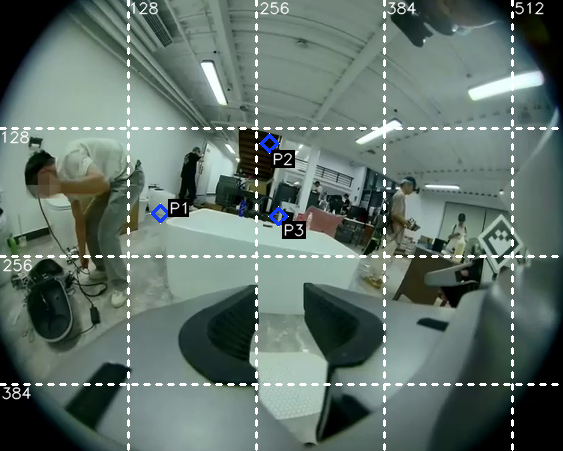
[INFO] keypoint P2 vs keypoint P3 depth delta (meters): 0.575
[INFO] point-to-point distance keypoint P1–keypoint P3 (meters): 2.619
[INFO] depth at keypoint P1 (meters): 2.233
